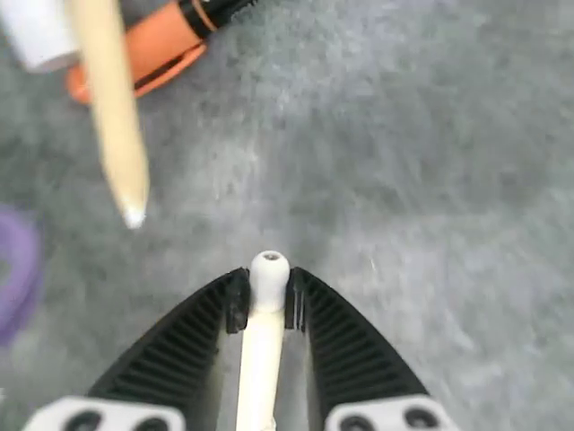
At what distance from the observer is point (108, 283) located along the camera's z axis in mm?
154

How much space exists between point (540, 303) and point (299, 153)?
106mm

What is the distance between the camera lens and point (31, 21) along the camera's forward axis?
10.7 centimetres

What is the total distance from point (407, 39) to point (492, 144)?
0.143ft

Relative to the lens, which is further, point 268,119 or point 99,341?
point 99,341

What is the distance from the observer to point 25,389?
173mm

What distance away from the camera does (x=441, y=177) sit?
0.136m

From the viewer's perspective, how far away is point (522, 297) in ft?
0.495

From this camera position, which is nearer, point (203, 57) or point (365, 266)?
point (203, 57)

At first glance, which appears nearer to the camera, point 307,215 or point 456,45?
point 456,45

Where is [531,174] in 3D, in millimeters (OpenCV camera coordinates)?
(78, -14, 135)

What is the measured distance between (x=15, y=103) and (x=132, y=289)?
0.075 m

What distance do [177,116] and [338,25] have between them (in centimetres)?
5.8

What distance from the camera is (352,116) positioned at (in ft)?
0.427

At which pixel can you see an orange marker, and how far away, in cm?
(144,49), 11.7 cm

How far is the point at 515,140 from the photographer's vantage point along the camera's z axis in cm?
13.1

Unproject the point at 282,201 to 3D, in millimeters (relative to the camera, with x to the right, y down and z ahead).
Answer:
(-5, -5, 141)

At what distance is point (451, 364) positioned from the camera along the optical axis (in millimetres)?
162
